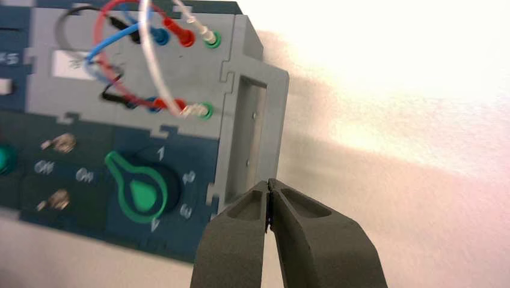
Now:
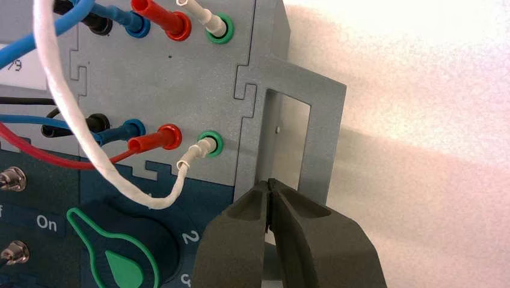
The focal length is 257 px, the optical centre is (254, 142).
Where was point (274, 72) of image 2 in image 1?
[245, 65]
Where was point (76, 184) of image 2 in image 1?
[109, 145]
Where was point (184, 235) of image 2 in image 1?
[184, 177]
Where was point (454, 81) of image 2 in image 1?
[378, 81]
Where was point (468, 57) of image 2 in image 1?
[385, 65]
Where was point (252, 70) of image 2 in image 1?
[232, 64]
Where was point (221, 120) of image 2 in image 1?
[212, 95]
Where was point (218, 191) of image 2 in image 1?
[208, 144]
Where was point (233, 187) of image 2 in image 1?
[218, 141]
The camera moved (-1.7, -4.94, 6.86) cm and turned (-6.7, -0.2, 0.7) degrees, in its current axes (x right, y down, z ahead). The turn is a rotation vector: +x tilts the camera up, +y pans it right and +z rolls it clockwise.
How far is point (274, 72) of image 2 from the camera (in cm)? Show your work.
In image 1: (245, 65)
Lens distortion: small
With the camera's turn undone = (245, 65) rotated by (6.7, 0.2, -0.7) degrees = (244, 31)
Parallax in y = 31 - 72 = -41 px
Pixels from centre = 31 - 142 = -111 px
Depth = (focal length · move down - pixels from centre · move ahead) / parallax = (257 · (-4.94) - (-111) · 6.86) / (-41) = (-1269.58 - (-761.46)) / (-41) = -508.12 / (-41) = 12.4 cm
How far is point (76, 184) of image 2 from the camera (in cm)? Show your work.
In image 1: (109, 145)
Lens distortion: small
With the camera's turn undone = (109, 145) rotated by (6.7, 0.2, -0.7) degrees = (109, 117)
Parallax in y = 117 - 184 = -67 px
Pixels from centre = 117 - 142 = -25 px
Depth = (focal length · move down - pixels from centre · move ahead) / parallax = (257 · (-4.94) - (-25) · 6.86) / (-67) = (-1269.58 - (-171.5)) / (-67) = -1098.08 / (-67) = 16.4 cm
